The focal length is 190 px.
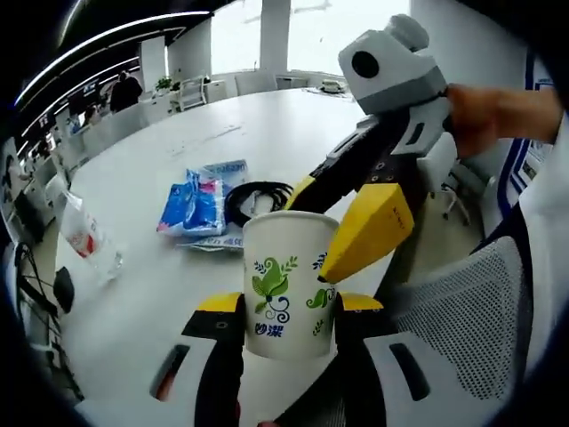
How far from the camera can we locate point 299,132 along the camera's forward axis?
1.807 ft

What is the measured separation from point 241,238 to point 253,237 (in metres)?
0.145

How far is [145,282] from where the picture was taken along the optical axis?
0.188 metres

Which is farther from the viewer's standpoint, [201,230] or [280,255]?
[201,230]

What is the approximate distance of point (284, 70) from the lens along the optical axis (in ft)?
7.756

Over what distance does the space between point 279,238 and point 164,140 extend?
0.698 m

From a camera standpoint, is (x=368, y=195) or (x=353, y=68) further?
(x=353, y=68)

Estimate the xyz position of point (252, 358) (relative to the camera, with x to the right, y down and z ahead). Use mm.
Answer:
(-39, 149, 146)

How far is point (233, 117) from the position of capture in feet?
2.231

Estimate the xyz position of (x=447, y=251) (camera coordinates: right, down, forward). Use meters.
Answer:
(1.291, 0.323, 1.112)

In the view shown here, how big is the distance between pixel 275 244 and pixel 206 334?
57 millimetres

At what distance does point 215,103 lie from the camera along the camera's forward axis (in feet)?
3.150

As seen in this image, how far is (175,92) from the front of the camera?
225.6 cm

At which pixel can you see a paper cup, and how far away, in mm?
(289, 283), 87 mm

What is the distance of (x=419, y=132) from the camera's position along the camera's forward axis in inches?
3.13

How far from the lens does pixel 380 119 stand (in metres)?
0.125

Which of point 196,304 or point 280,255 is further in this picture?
point 196,304

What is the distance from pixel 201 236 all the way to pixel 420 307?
0.293 metres
